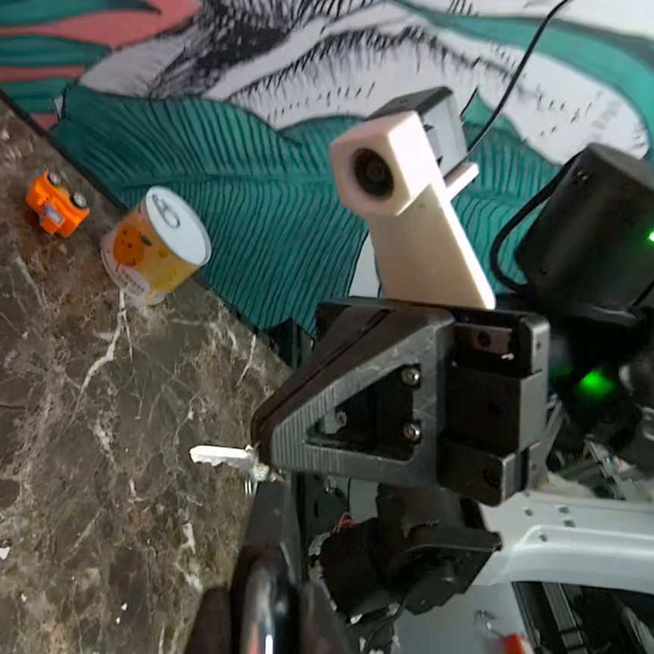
(1) Starting from the centre of the picture, which direction leads away from the orange toy car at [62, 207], left or right?
Solution: Right
(2) Measuring x from the photo's centre, increasing to the right, is the orange toy car's horizontal error negative or positive?
Solution: Negative
